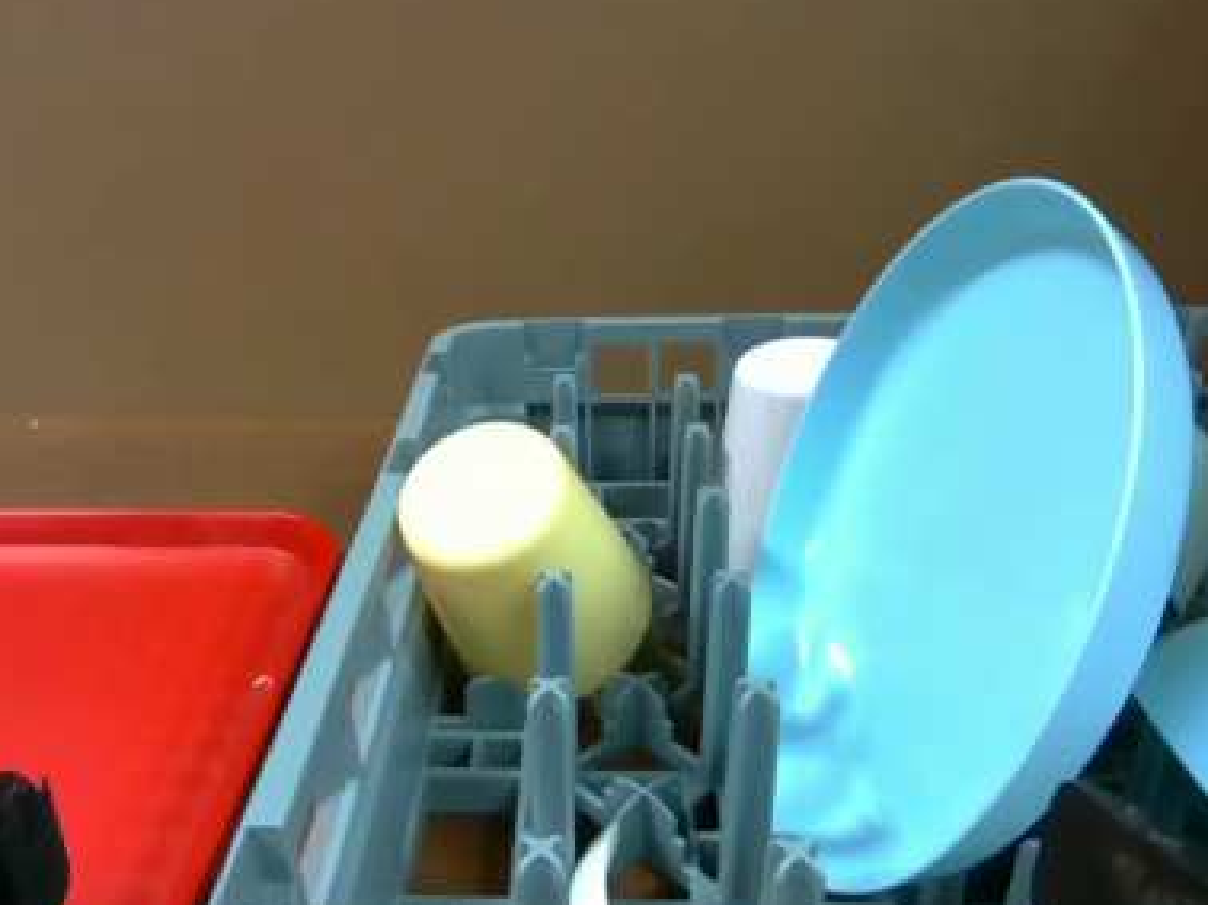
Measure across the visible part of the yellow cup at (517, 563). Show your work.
Real size ~ 6.2 cm
Endpoints: (433, 606), (607, 519)
Size in pixels = sqrt((607 - 433)**2 + (606 - 519)**2) = 195 px
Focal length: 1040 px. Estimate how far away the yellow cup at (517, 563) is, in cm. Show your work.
Depth = focal length * real size / size in pixels = 1040 * 6.2 / 195 = 33.1 cm
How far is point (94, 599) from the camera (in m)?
0.47
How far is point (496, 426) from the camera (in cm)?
33.9
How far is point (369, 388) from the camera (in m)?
0.65
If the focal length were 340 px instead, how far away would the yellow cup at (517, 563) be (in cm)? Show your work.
Depth = focal length * real size / size in pixels = 340 * 6.2 / 195 = 10.8 cm
